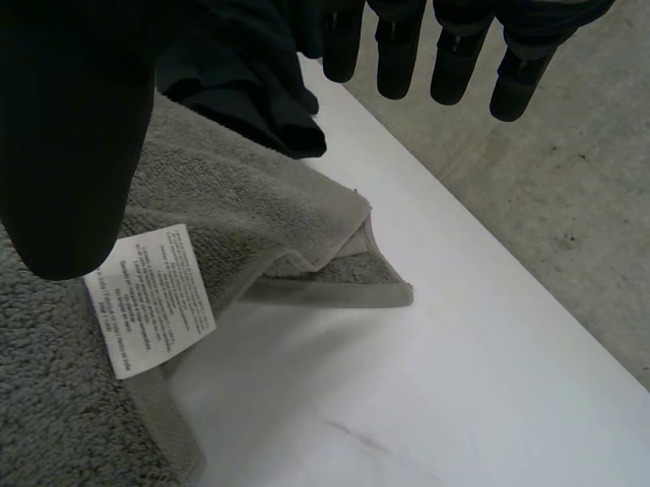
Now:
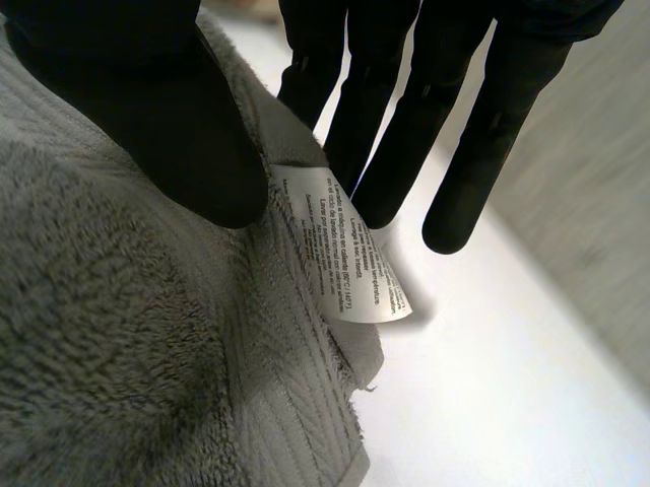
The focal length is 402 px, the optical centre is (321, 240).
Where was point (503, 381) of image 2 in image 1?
[493, 358]
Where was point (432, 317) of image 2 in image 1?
[415, 297]
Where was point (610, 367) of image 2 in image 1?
[601, 348]
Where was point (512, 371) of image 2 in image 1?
[501, 349]
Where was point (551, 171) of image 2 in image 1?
[523, 160]
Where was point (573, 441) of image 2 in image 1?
[569, 415]
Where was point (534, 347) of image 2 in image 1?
[522, 327]
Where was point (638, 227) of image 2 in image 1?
[611, 206]
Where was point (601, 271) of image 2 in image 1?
[581, 253]
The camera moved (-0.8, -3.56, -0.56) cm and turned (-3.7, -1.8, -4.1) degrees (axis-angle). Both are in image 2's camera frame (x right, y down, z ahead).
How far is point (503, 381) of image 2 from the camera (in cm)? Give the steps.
Match in image 1: (493, 358)
Lens distortion: small
Corrected for the turn = (493, 358) rotated by (3.7, 1.8, 4.1) degrees = (497, 344)
Shift in y = 344 - 381 = -37 px
Pixels from centre = 344 - 240 = 104 px
Depth = (focal length * move down - pixels from centre * move ahead) / shift = (402 * (-3.56) - 104 * (-0.56)) / (-37) = (-1431.12 - (-58.24)) / (-37) = -1372.88 / (-37) = 37.1 cm
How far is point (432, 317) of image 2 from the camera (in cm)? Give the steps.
Match in image 1: (415, 297)
Lens distortion: small
Corrected for the turn = (415, 297) rotated by (3.7, 1.8, 4.1) degrees = (424, 278)
Shift in y = 278 - 317 = -39 px
Pixels from centre = 278 - 240 = 38 px
Depth = (focal length * move down - pixels from centre * move ahead) / shift = (402 * (-3.56) - 38 * (-0.56)) / (-39) = (-1431.12 - (-21.28)) / (-39) = -1409.84 / (-39) = 36.1 cm
